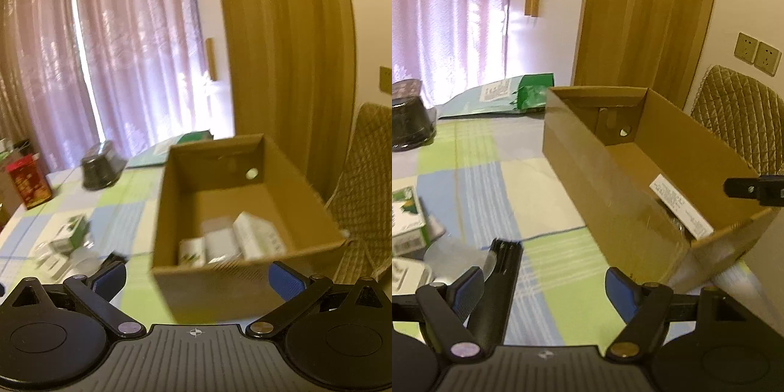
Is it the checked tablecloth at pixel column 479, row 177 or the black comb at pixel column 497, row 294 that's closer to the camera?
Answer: The black comb
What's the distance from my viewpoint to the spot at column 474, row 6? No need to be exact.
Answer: About 1.03 m
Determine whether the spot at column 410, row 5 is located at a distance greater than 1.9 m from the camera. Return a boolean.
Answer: False
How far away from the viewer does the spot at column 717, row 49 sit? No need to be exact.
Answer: About 0.78 m
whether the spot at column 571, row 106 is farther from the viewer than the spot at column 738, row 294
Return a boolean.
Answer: True
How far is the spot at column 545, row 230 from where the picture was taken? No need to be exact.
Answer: About 0.36 m
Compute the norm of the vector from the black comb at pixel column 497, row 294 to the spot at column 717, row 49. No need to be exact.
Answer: About 0.98 m
